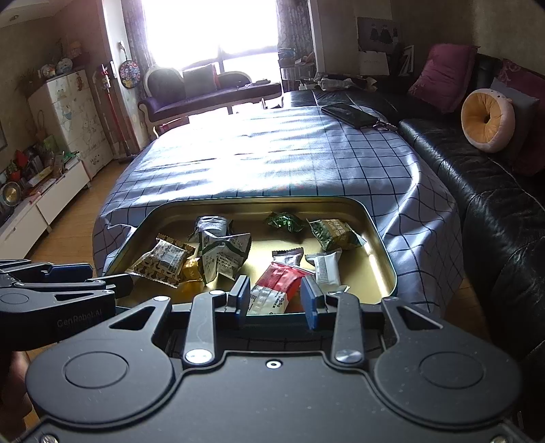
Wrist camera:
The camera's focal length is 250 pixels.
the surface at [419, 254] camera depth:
24 centimeters
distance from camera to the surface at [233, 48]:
261 centimeters
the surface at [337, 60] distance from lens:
195 centimeters
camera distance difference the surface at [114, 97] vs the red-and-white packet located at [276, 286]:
190 centimeters
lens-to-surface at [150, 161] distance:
55 centimeters
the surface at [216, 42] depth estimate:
254 centimeters
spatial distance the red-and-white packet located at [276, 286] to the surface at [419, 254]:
16 centimeters
